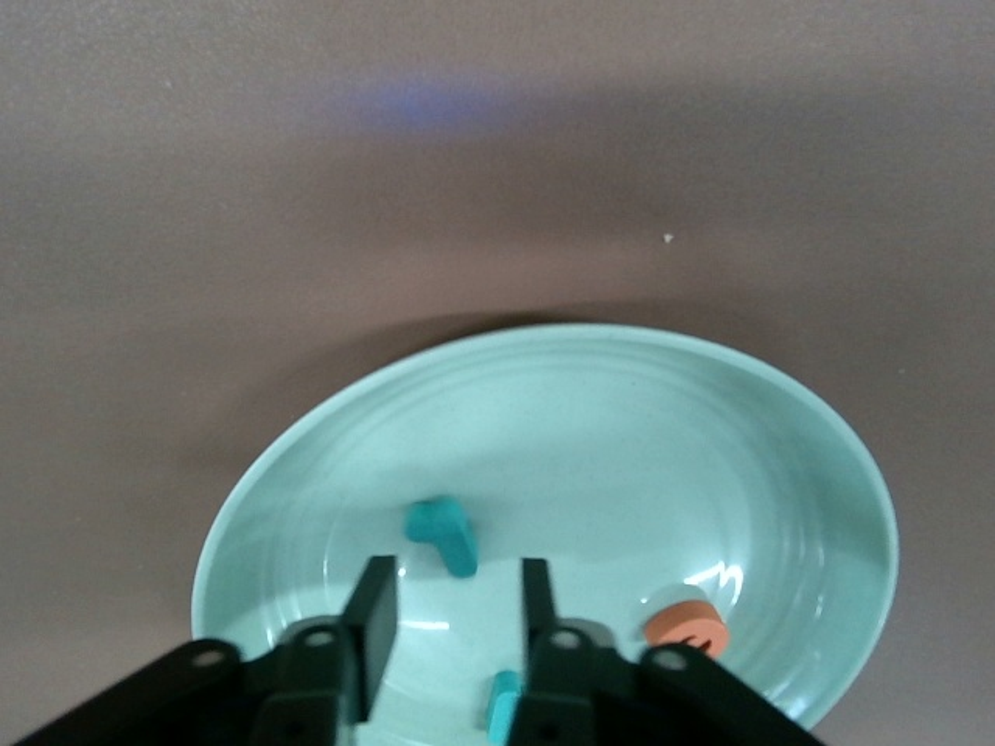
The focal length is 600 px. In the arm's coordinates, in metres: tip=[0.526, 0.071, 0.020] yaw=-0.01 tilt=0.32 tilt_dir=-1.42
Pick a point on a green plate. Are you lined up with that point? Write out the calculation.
Green plate: pixel (809, 467)
Going straight down, the gripper lands at: (461, 555)
Error right in the image ≈ 0.097 m
Error up in the image ≈ 0.029 m
Image right, in the arm's axes = (cos(yaw), sin(yaw)) = (cos(-0.01), sin(-0.01)) = (1.000, -0.010)
Image up, in the arm's axes = (-sin(yaw), cos(yaw)) = (0.010, 1.000)
Move = error right × image right + error up × image up = 0.097 × (1.000, -0.010) + 0.029 × (0.010, 1.000) = (0.097, 0.028) m
New position = tip + move = (0.526, 0.071) + (0.097, 0.028) = (0.623, 0.099) m
Length of the move = √(0.097² + 0.028²) = 0.101 m
Lined up (within 0.02 m)? 0.101 ≥ 0.02, so no
